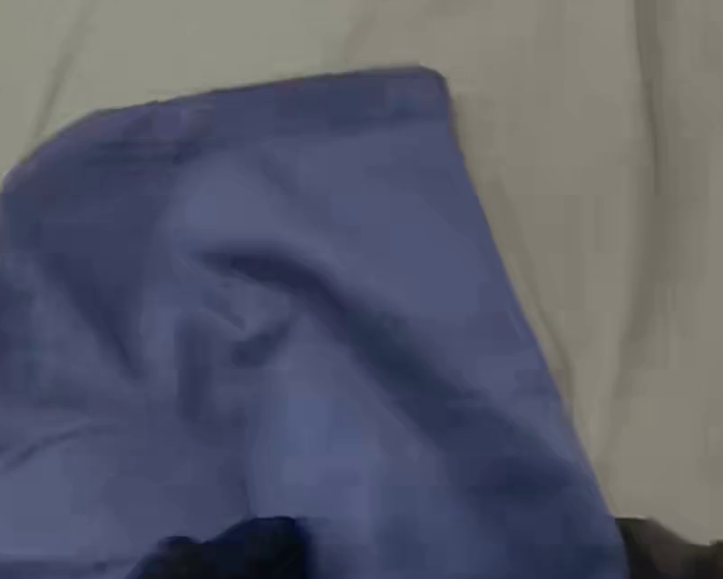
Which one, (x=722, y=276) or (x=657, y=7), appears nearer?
(x=722, y=276)

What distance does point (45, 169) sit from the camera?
0.220 metres

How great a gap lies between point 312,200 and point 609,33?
0.117m

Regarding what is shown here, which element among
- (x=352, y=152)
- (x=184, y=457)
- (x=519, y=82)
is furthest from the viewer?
(x=352, y=152)

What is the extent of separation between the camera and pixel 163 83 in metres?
0.172

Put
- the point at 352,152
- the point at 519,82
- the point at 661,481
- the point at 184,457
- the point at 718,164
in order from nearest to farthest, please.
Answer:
1. the point at 661,481
2. the point at 718,164
3. the point at 519,82
4. the point at 184,457
5. the point at 352,152

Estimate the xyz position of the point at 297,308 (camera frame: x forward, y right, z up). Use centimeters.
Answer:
(17.6, -2.2, -0.6)

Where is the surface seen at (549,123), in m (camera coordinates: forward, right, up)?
(0.133, 0.051, 0.047)

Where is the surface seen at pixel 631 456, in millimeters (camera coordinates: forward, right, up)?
(101, 60, -37)

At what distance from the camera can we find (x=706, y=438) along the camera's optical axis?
97 millimetres

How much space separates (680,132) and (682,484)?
9.7 cm

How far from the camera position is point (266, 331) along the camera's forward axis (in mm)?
176

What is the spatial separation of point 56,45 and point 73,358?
0.145 meters

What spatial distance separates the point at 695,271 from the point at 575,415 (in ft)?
0.160

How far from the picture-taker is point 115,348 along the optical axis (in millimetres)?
191

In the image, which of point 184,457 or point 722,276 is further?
point 184,457

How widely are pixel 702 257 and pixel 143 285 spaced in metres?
0.192

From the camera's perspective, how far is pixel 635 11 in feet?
0.468

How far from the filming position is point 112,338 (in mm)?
193

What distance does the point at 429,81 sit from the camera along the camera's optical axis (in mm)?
147

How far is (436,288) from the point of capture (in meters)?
0.166

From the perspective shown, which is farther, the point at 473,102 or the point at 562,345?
the point at 473,102

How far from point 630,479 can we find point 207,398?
0.136 metres
